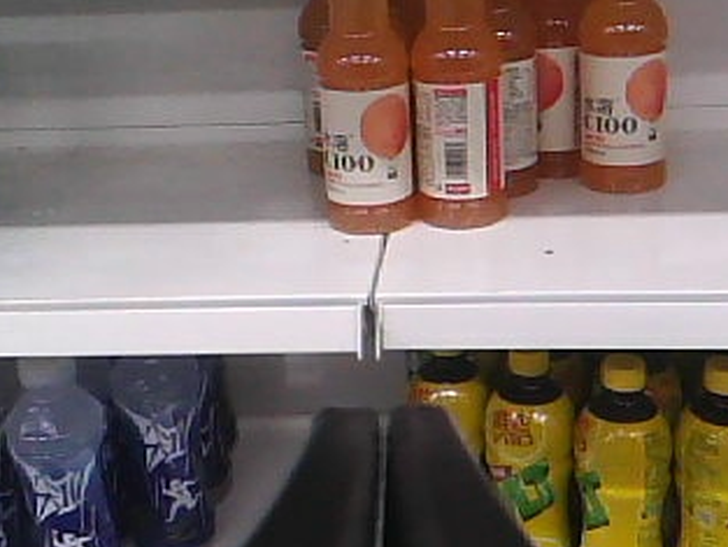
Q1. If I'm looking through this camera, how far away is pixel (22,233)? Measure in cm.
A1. 85.0

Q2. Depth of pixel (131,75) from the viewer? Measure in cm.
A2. 102.6

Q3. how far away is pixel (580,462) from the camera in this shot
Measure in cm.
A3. 83.2

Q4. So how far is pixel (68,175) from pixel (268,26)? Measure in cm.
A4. 21.4

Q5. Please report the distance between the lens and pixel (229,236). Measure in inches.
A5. 32.3

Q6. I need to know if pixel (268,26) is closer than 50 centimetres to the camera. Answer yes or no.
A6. No

